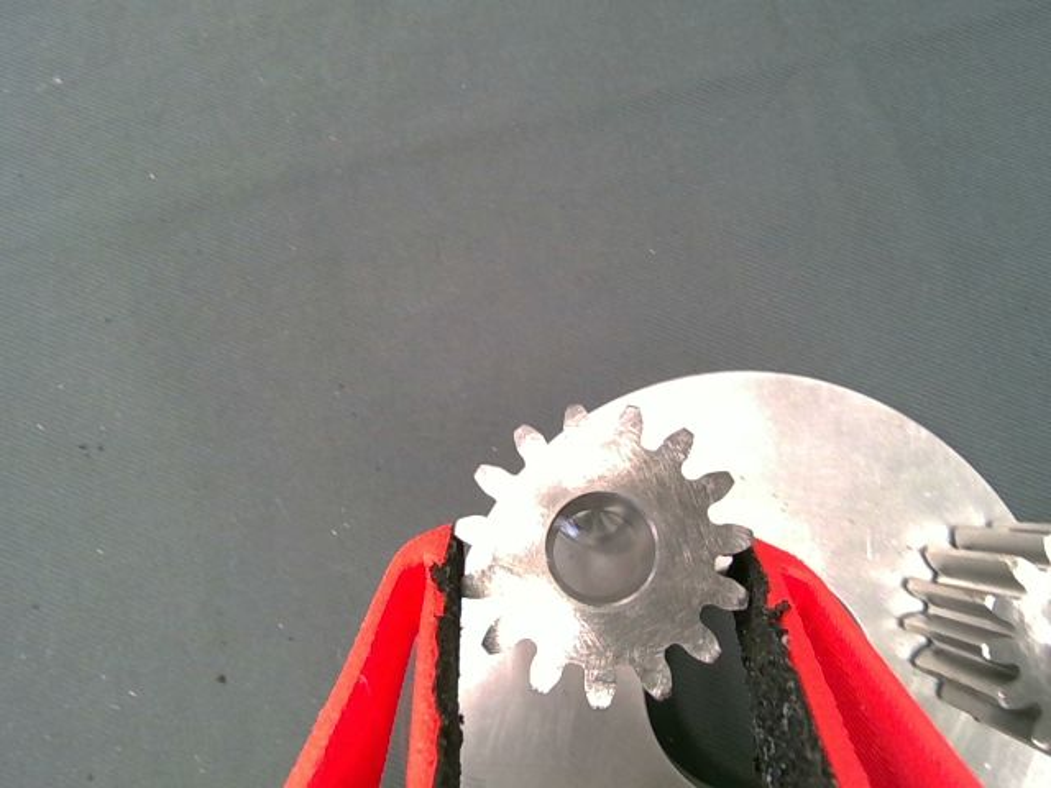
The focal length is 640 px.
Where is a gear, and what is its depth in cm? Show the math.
Location: (626, 526)
Edge pixels: (467, 575), (750, 532)
Apparent span = √((750 - 467)² + (575 - 532)²) = 286 px
Physical span ≈ 3.9 cm
Depth = focal length × physical span / apparent span = 640 × 3.9 / 286 = 8.7 cm
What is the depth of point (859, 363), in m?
0.15
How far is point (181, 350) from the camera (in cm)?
15.1
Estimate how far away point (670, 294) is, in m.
0.16
